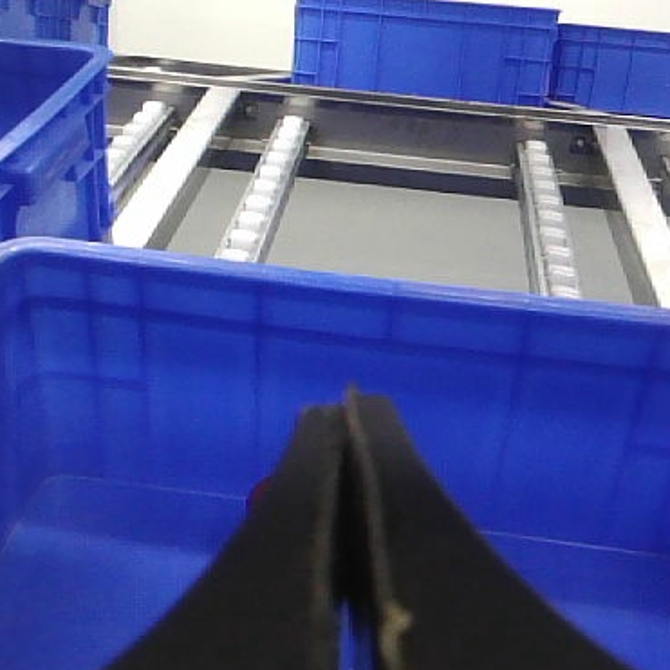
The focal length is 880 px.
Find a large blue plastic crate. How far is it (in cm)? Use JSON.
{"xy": [465, 51], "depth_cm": 138.0}
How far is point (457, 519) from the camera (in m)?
0.085
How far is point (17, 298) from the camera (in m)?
0.466
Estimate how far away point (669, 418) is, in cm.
45.8
